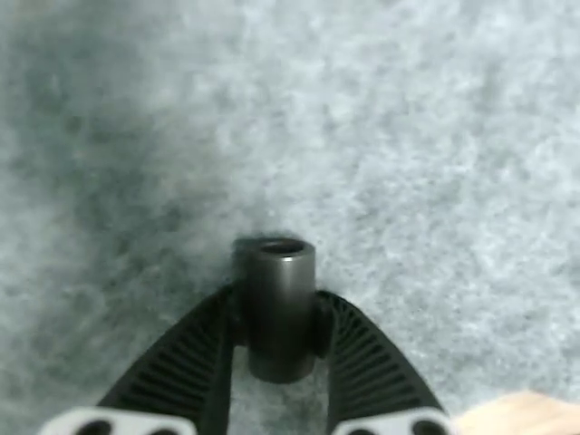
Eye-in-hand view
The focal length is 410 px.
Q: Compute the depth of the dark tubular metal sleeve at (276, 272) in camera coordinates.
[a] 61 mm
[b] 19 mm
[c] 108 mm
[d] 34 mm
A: c
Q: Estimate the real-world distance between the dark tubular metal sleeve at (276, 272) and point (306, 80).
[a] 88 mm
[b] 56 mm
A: b
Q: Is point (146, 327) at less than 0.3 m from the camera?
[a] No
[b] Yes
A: b
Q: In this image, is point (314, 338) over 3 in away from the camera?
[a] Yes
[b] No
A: a
